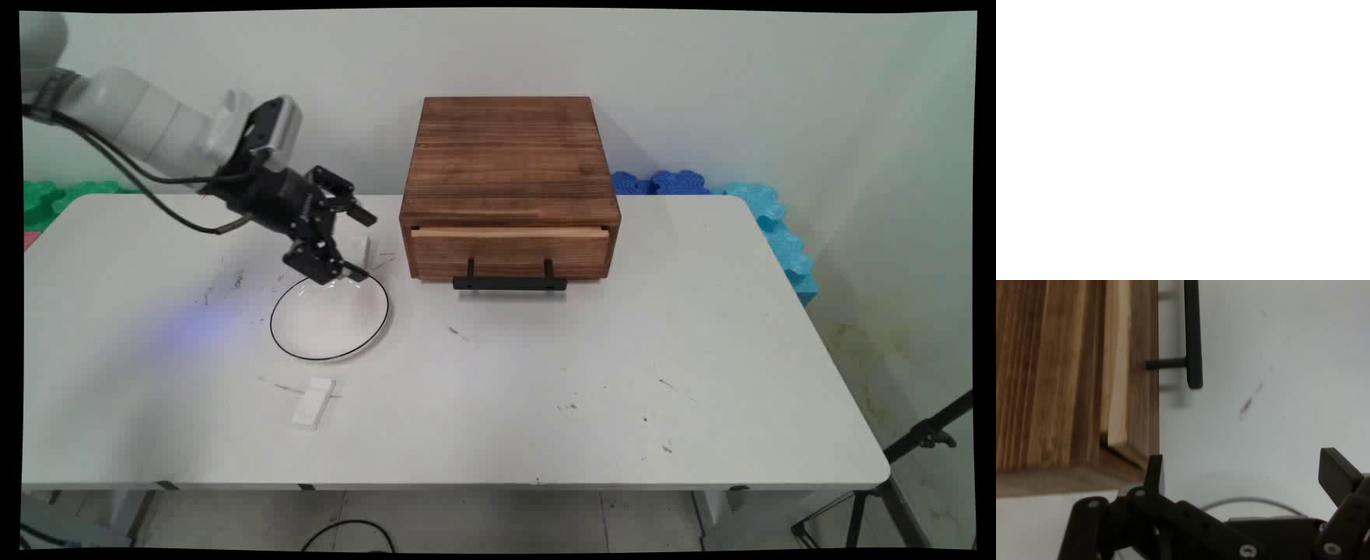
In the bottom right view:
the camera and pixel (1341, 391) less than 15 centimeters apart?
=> No.
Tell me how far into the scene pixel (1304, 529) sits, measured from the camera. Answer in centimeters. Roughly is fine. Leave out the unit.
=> 11
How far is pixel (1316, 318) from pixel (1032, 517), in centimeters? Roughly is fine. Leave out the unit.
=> 37
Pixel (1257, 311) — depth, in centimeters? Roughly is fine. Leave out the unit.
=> 40
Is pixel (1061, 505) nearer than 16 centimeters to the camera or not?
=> No.
